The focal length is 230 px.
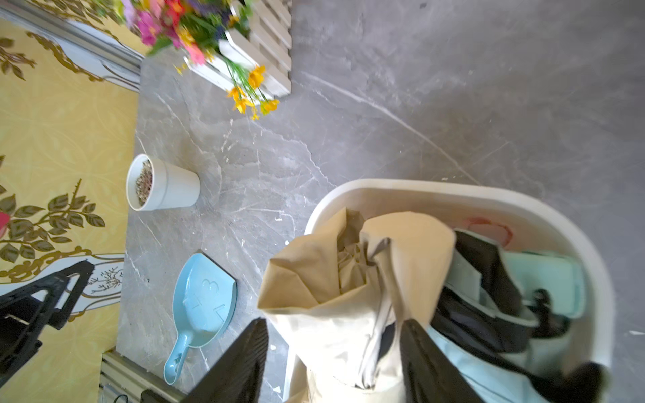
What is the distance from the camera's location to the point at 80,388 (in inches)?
21.10

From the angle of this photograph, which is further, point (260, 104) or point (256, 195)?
point (256, 195)

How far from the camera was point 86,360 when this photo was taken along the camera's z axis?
54.5 centimetres

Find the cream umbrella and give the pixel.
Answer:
[348,279]

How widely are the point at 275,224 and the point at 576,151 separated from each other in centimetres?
35.8

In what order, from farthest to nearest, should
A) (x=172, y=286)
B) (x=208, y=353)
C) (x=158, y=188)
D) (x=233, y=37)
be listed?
(x=172, y=286), (x=158, y=188), (x=233, y=37), (x=208, y=353)

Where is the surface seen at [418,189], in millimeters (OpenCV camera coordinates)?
(56, -8, 141)

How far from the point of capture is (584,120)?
0.21 m

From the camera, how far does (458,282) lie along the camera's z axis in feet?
0.37

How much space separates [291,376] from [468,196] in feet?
0.59

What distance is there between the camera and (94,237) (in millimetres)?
570

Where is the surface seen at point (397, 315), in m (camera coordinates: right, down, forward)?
(0.030, 0.046, 0.099)

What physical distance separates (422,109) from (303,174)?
7.08 inches

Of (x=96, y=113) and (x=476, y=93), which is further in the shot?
(x=96, y=113)

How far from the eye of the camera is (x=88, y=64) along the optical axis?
573 millimetres

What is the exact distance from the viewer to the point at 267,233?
0.37 m

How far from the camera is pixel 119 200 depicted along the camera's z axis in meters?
0.61

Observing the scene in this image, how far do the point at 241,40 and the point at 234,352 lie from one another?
1.043ft
